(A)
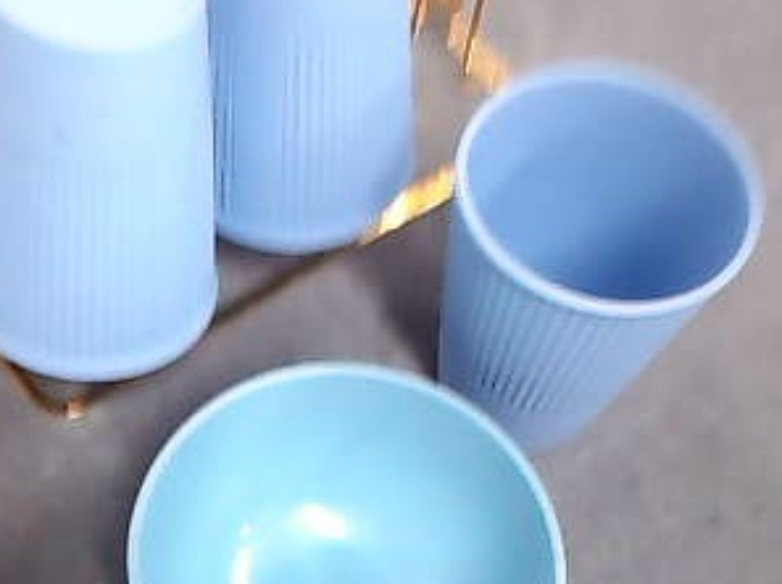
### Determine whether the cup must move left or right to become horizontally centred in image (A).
left

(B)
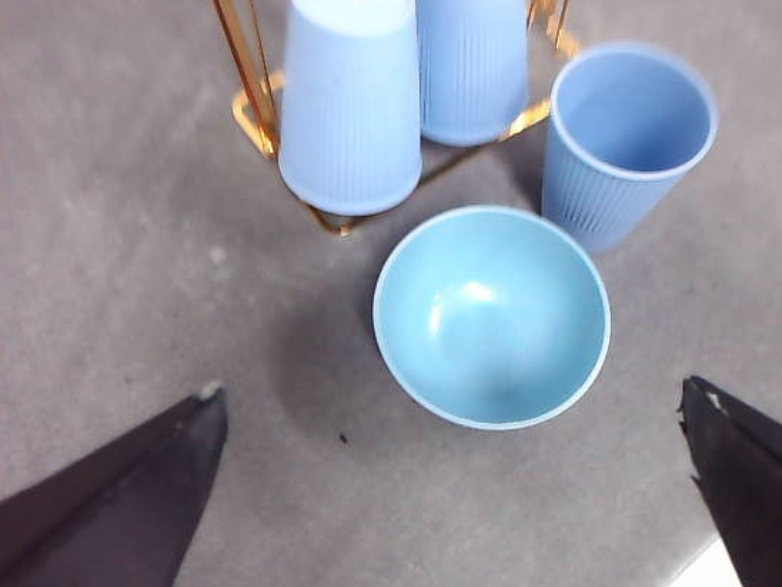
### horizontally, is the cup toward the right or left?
right

